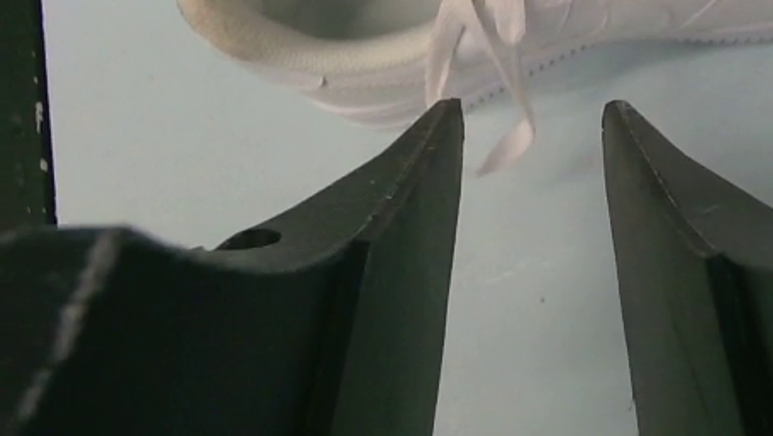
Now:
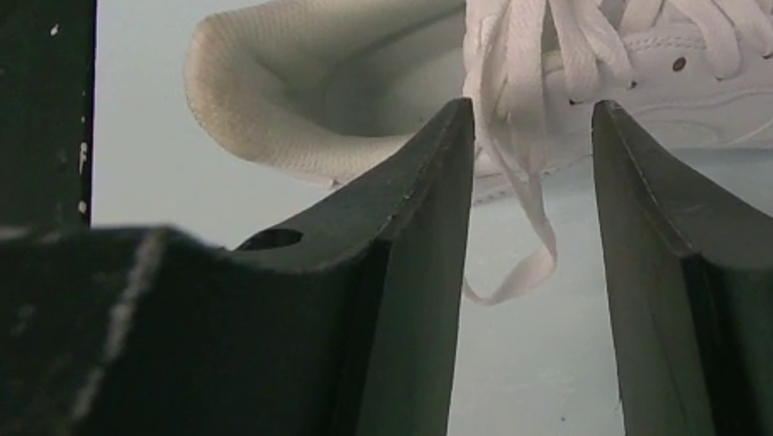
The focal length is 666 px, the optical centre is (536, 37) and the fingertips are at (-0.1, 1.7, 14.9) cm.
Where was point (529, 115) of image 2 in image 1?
out of view
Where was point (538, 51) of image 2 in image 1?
out of view
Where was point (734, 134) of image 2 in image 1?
[685, 14]
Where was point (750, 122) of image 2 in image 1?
[697, 1]
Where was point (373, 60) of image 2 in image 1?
out of view
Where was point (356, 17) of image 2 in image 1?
out of view
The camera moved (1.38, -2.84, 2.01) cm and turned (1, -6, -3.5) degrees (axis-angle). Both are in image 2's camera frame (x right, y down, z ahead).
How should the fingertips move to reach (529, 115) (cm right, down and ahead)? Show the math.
Same point in image 1: out of view, so can't triangulate
Depth by eye ~ 16.0 cm
Right of the camera = (x - centre x) * depth / focal length = (529 - 536) * 16.0 / 666 = -0.2 cm
Down from the camera = (y - centre y) * depth / focal length = (115 - 37) * 16.0 / 666 = 1.9 cm
Offset = (right, down, depth) - fingertips = (-0.2, 1.9, 16.0) - (-0.1, 1.7, 14.9) = (-0.1, 0.2, 1.1) cm
Would the fingertips close on that exact spot? maybe
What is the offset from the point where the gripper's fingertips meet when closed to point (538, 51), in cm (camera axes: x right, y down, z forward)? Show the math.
Same point in image 1: out of view, so can't triangulate
Depth by eye ~ 15.6 cm
Right of the camera = (x - centre x) * depth / focal length = (538 - 536) * 15.6 / 666 = 0.0 cm
Down from the camera = (y - centre y) * depth / focal length = (51 - 37) * 15.6 / 666 = 0.3 cm
Offset = (right, down, depth) - fingertips = (0.0, 0.3, 15.6) - (-0.1, 1.7, 14.9) = (0.1, -1.4, 0.7) cm
Would the fingertips close on that exact spot? maybe
